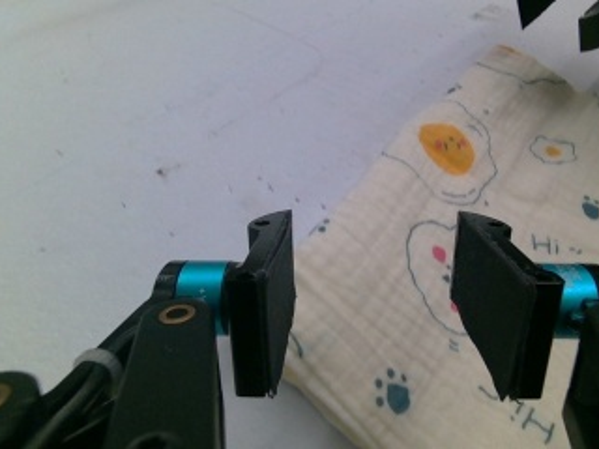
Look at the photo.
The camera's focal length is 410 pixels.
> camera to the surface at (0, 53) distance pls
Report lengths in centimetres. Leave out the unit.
29.2
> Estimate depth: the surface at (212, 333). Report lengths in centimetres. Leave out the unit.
6.5
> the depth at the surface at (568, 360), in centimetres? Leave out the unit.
16.2
